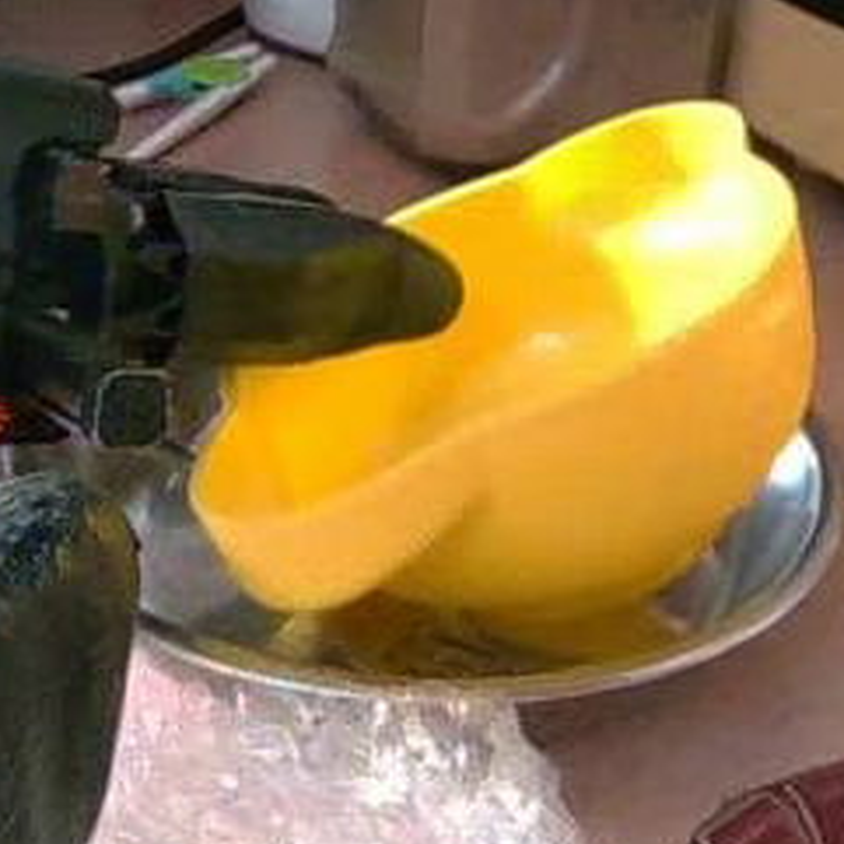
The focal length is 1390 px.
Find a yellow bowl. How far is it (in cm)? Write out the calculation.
Pixel: (530, 464)
Edge pixels: (216, 538), (806, 280)
Size in the image = √((806 − 216)² + (538 − 280)²) = 644 px
Physical size ≈ 10.2 cm
Distance from the camera = focal length × physical size / size in the image = 1390 × 10.2 / 644 = 22.0 cm
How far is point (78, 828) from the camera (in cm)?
8.8
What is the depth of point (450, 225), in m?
0.286
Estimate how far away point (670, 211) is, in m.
0.277
